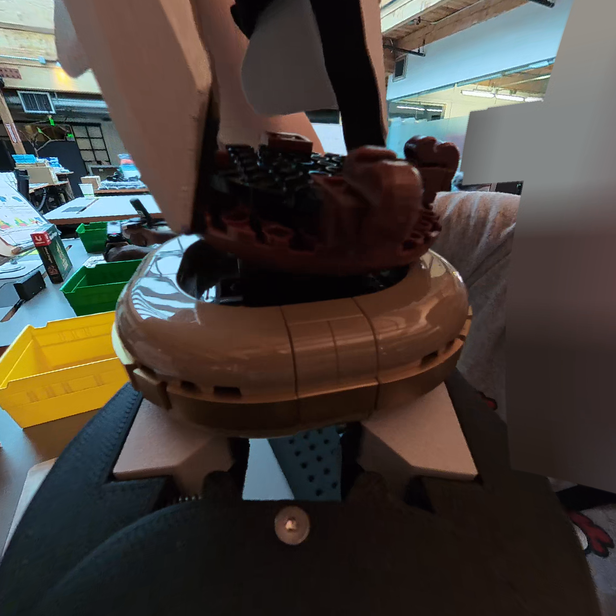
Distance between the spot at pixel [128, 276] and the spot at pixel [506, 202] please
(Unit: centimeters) 97.2
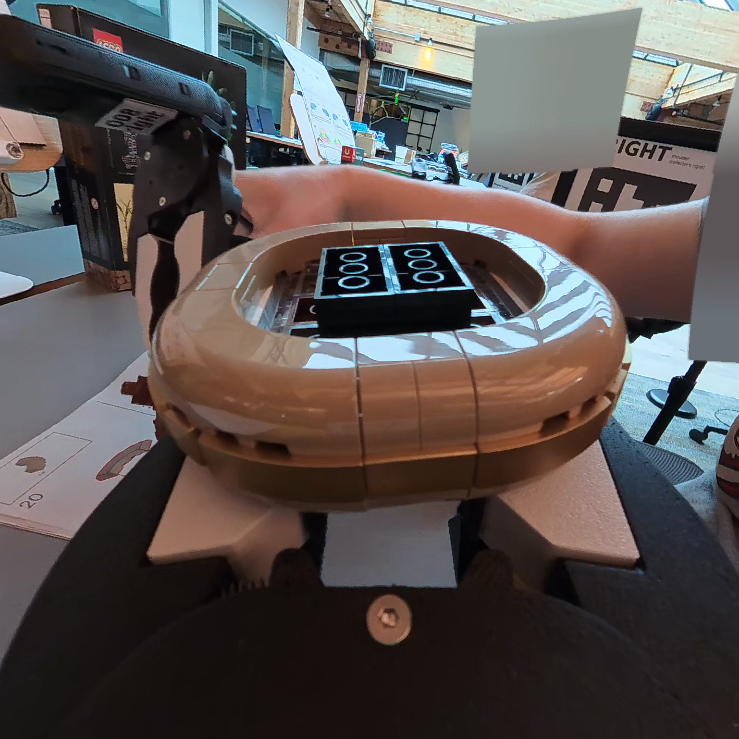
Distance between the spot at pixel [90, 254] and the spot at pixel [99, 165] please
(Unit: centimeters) 11.0
